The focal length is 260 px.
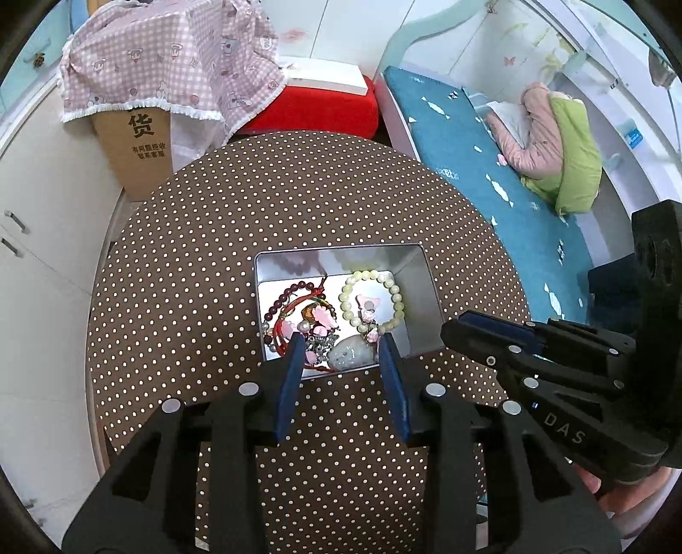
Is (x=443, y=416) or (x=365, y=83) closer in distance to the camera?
(x=443, y=416)

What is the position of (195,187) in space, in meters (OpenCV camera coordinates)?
(-0.170, -0.102, 0.262)

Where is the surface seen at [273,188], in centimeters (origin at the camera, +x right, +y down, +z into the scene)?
(-7.9, -10.1, 28.6)

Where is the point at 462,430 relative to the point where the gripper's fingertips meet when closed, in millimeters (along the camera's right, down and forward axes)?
(34, 9, -72)

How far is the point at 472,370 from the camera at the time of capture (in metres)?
0.264

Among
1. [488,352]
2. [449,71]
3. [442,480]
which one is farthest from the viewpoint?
[449,71]

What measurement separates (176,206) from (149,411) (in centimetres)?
21.7

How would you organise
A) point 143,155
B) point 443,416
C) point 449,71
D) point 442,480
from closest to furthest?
1. point 442,480
2. point 443,416
3. point 143,155
4. point 449,71

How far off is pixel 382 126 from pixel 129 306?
1.396m

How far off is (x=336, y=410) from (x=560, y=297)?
106.2 cm

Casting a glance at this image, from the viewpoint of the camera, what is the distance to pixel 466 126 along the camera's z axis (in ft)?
3.363

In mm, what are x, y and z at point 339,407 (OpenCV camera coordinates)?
(-1, 121, 218)

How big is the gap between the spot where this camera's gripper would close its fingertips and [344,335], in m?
0.115

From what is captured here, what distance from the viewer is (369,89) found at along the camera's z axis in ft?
3.520

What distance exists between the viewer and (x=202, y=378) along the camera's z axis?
0.644 ft

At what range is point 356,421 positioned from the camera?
21.6 cm

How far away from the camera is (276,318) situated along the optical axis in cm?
23.0

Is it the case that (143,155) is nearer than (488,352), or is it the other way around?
(488,352)

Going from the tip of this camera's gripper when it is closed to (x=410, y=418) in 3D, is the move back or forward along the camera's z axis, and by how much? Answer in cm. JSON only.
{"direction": "back", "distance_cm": 6.0}

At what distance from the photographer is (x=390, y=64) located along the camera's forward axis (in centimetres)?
106.8

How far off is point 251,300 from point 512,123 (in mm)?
1440

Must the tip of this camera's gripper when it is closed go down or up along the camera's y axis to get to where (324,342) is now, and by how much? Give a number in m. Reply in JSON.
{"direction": "down", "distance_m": 0.026}

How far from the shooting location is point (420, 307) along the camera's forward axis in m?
0.230

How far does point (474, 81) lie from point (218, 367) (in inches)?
71.70

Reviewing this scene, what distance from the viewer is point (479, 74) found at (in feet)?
3.500

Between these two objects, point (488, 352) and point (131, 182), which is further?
point (131, 182)

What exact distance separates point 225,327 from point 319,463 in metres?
0.151
